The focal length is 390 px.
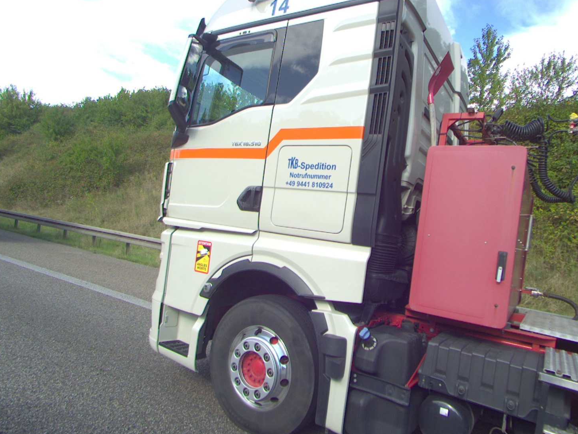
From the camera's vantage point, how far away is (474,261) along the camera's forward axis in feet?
7.67

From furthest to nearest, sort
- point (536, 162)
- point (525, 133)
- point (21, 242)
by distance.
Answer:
point (21, 242), point (525, 133), point (536, 162)

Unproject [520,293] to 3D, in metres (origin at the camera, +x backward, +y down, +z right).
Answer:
(-2.18, 0.43, 1.35)

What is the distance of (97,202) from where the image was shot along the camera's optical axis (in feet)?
78.0

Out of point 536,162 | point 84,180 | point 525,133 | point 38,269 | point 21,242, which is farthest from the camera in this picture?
point 84,180

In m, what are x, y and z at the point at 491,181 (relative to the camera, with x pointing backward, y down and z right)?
(-2.33, -0.21, 1.24)

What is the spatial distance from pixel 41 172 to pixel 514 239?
100 feet

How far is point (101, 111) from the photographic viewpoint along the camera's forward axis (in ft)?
150

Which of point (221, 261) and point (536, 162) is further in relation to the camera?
point (221, 261)

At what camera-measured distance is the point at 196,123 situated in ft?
11.2

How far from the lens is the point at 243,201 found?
3075 millimetres

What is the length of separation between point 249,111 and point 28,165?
124ft

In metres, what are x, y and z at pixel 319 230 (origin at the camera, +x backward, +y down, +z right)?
(-2.66, 0.09, 0.22)

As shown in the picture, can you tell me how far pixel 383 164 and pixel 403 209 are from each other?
385 mm

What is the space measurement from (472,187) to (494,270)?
0.51 metres

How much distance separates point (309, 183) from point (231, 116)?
100cm

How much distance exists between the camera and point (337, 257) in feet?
8.31

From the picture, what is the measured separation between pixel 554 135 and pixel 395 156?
1.18 meters

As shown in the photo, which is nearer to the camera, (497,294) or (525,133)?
(497,294)

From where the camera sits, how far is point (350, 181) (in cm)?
253

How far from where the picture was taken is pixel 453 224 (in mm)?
2434

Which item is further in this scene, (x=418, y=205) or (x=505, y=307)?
(x=418, y=205)

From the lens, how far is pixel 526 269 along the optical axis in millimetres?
2170
